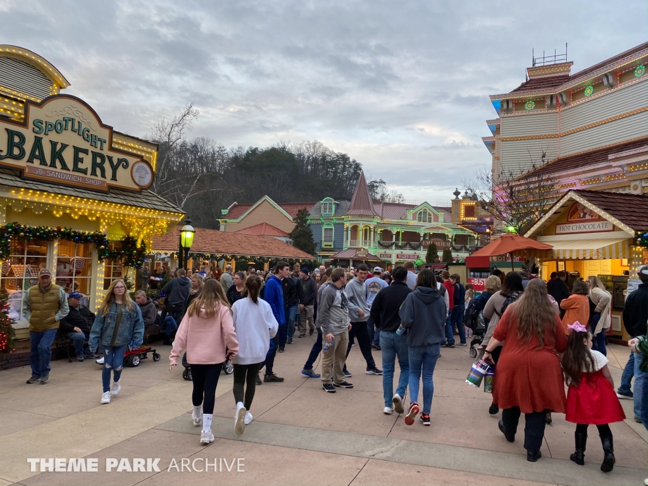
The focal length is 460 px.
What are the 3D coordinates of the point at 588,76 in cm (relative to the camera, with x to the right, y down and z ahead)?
(1193, -751, 2089)

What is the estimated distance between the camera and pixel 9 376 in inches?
293

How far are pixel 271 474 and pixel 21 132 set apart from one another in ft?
27.2

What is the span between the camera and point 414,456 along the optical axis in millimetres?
4340

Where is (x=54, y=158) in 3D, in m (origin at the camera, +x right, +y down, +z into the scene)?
(-5.46, -1.71, 9.39)

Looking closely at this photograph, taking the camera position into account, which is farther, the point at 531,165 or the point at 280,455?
the point at 531,165

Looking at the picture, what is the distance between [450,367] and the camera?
823 cm

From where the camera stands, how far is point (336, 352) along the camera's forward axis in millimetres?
6844

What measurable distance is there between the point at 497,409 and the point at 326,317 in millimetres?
2511

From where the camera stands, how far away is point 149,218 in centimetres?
1118

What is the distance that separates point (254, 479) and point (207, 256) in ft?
79.3

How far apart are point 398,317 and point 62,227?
7632 millimetres

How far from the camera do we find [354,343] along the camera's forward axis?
36.0ft

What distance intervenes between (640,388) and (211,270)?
17233 mm

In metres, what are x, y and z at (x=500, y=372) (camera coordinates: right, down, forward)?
(1.69, 1.24, 4.44)

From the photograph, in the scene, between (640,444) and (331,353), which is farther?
(331,353)

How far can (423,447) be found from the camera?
4.55 m

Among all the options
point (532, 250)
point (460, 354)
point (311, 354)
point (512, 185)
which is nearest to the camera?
point (311, 354)

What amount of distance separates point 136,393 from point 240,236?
1004 inches

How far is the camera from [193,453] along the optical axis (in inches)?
174

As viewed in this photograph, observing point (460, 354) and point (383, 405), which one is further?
point (460, 354)

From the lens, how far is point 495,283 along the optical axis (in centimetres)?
780

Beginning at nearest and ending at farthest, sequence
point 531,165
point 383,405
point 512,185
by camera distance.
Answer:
point 383,405, point 512,185, point 531,165
